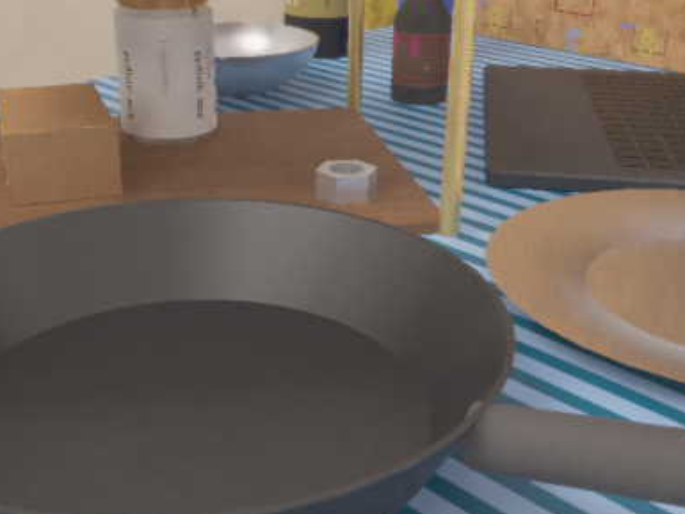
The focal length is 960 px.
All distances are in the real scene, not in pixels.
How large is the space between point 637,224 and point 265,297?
22.2 cm

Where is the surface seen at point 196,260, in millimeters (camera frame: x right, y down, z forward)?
(-69, 2, 451)

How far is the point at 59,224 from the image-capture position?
432 millimetres

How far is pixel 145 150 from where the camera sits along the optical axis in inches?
25.52

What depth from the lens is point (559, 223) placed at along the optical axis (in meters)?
0.53

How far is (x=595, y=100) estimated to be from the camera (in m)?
0.77

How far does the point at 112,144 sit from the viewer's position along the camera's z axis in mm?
552

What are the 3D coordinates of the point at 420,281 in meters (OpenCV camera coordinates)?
(0.033, 0.011, 0.408)

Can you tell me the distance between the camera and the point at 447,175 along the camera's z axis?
523mm

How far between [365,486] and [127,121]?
45.9cm

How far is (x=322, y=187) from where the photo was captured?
1.845 ft

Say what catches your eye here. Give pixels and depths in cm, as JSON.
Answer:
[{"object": "jar", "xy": [164, 57], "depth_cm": 63.1}, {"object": "box", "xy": [57, 144], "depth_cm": 54.1}, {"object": "pan", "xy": [241, 397], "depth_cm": 37.2}, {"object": "bottle", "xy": [420, 45], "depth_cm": 77.5}]

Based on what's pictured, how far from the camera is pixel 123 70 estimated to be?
645 mm
